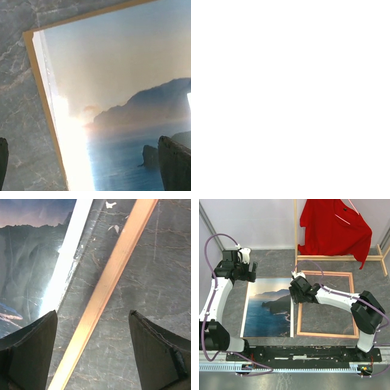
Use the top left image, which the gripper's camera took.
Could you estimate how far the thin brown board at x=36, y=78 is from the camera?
13.3 inches from the camera.
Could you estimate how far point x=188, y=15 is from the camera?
13.0 inches from the camera.
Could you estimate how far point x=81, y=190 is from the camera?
13.6 inches from the camera.
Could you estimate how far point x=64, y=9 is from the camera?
13.3 inches from the camera.
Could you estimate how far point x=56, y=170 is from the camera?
13.7 inches from the camera.
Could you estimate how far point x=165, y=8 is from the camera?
13.0 inches from the camera.
